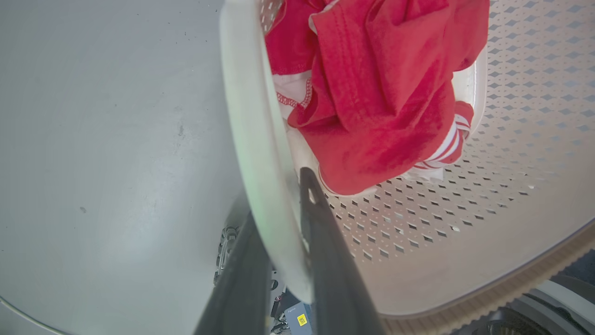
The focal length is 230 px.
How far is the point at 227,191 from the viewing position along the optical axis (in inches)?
18.97

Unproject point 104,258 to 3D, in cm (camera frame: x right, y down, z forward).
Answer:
(-38.3, 19.5, 43.9)

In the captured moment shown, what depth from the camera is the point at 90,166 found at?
0.402 m

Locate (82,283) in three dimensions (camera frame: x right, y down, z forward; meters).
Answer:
(-0.436, 0.249, 0.439)

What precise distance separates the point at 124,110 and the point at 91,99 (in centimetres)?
5.3

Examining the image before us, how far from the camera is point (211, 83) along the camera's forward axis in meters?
0.418

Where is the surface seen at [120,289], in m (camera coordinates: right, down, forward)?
(-0.368, 0.268, 0.459)

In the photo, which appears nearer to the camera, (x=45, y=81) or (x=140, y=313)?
(x=45, y=81)

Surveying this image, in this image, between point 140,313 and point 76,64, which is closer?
point 76,64

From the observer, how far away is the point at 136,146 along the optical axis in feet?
1.352

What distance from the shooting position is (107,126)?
1.289ft

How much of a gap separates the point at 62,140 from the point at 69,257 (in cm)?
23.2

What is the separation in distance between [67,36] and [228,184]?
365 mm

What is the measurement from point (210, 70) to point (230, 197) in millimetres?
252

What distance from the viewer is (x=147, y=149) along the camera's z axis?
1.369ft

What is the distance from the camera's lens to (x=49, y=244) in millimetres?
411

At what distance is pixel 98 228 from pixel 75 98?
0.244 metres

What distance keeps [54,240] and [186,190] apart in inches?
10.38

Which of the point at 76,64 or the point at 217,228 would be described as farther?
the point at 217,228

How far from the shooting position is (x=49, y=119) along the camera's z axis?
1.211 ft

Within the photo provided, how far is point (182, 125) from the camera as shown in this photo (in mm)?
423
